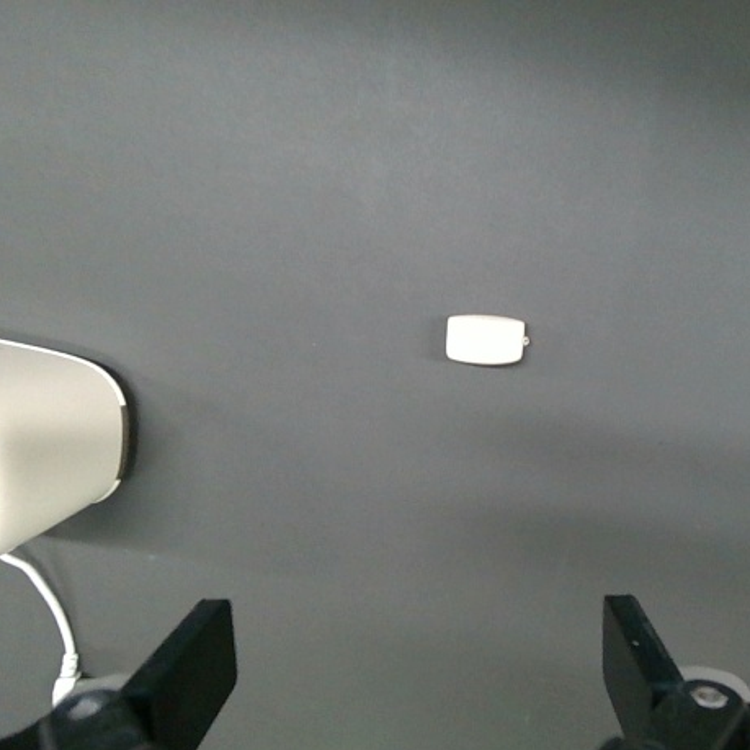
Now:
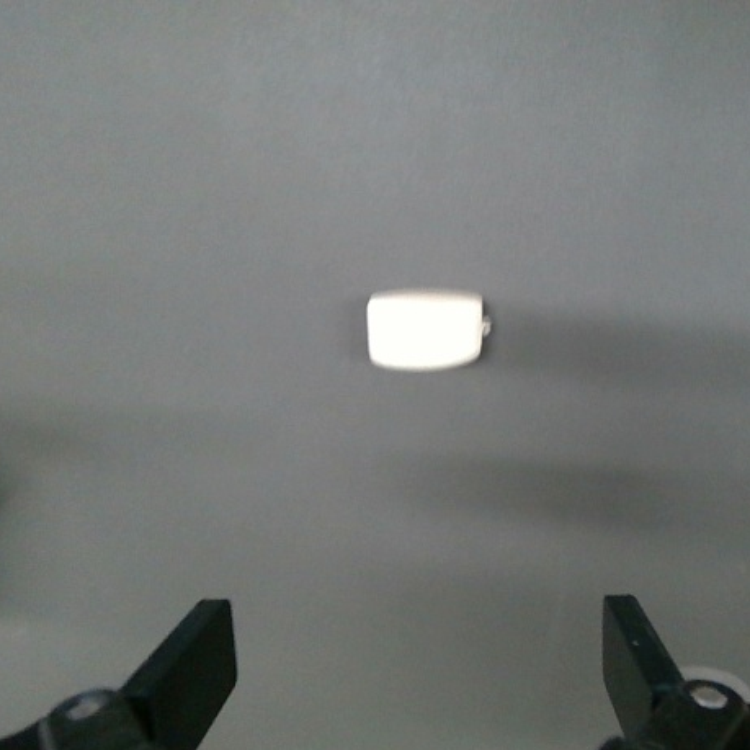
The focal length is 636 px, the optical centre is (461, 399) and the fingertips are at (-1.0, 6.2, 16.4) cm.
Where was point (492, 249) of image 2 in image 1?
[533, 290]
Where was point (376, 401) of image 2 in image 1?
[446, 388]
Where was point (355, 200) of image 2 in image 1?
[444, 252]
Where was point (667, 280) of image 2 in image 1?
[652, 318]
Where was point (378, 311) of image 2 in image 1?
[454, 325]
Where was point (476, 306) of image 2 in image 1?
[520, 327]
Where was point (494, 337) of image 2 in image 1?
[531, 348]
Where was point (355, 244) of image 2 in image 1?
[441, 280]
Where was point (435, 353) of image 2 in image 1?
[491, 355]
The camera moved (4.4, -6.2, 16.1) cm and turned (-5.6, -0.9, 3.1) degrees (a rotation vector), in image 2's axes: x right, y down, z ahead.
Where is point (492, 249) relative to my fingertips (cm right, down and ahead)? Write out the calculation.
In image 1: (533, 290)
Lens distortion: small
With the camera's turn undone = (533, 290) rotated by (5.6, 0.9, -3.1) degrees = (537, 220)
Parallax in x = 537 - 492 = 45 px
Pixels from centre = 537 - 461 = 76 px
Depth = (focal length × move right - pixels from centre × move ahead) / parallax = (636 × 4.4 - 76 × 16.1) / 45 = (2798.4 - 1223.6) / 45 = 1574.8 / 45 = 35.0 cm
Right of the camera = (x - centre x) × depth / focal length = (492 - 461) × 35.0 / 636 = 1.7 cm
Down from the camera = (y - centre y) × depth / focal length = (249 - 399) × 35.0 / 636 = -8.3 cm
From the fingertips = (right, down, depth) - fingertips = (1.7, -8.3, 35.0) - (-1.0, 6.2, 16.4) = (2.7, -14.5, 18.6) cm
Between the fingers? no
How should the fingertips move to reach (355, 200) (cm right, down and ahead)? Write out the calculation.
In image 1: (444, 252)
Lens distortion: small
With the camera's turn undone = (444, 252) rotated by (5.6, 0.9, -3.1) degrees = (444, 186)
Parallax in x = 444 - 355 = 89 px
Pixels from centre = 444 - 461 = -17 px
Depth = (focal length × move right - pixels from centre × move ahead) / parallax = (636 × 4.4 - (-17) × 16.1) / 89 = (2798.4 - (-273.7)) / 89 = 3072.1 / 89 = 34.5 cm
Right of the camera = (x - centre x) × depth / focal length = (355 - 461) × 34.5 / 636 = -5.8 cm
Down from the camera = (y - centre y) × depth / focal length = (200 - 399) × 34.5 / 636 = -10.8 cm
From the fingertips = (right, down, depth) - fingertips = (-5.8, -10.8, 34.5) - (-1.0, 6.2, 16.4) = (-4.8, -17.0, 18.1) cm
Between the fingers? no
